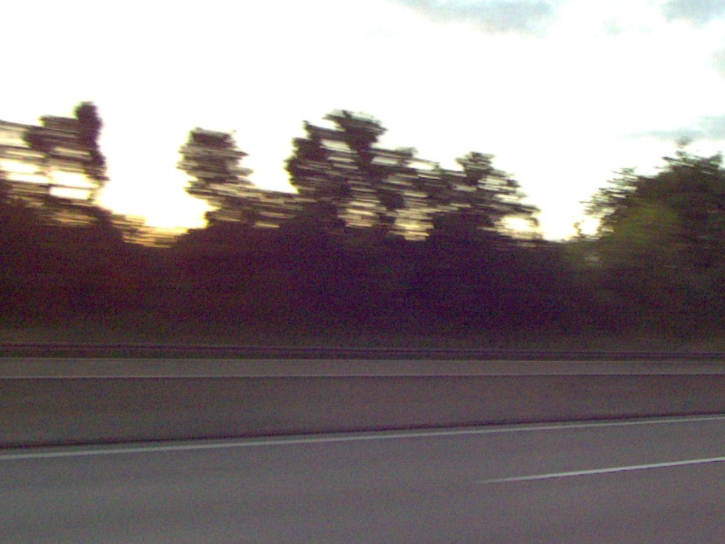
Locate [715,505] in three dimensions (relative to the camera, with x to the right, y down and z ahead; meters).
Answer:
(3.24, 2.04, 6.55)

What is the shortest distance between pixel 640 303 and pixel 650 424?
40.8 meters

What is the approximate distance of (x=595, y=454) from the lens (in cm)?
939

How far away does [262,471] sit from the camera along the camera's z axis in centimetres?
799

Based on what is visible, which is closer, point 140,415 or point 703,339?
point 140,415

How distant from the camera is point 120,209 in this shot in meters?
37.7

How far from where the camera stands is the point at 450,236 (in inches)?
1732

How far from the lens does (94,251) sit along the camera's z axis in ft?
115

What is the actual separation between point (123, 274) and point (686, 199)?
4559 cm

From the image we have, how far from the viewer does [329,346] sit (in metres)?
33.8

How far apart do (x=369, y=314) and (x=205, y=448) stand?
30923 mm

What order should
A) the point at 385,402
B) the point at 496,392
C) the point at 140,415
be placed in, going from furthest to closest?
1. the point at 496,392
2. the point at 385,402
3. the point at 140,415

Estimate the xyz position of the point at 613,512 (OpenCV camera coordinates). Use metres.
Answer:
(2.18, 2.00, 6.28)

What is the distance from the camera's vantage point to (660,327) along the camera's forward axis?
50714 mm

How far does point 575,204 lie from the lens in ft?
222

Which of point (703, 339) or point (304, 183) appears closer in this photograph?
point (304, 183)

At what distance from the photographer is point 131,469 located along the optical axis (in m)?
8.02

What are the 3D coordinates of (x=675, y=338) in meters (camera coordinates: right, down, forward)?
(21.65, 4.32, 50.44)

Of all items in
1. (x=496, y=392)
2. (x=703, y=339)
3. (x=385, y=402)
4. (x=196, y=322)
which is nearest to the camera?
(x=385, y=402)

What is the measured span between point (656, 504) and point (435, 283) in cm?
3685

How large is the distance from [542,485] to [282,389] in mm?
4837

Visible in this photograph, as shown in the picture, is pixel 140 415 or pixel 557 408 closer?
pixel 140 415

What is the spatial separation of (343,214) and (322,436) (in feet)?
102
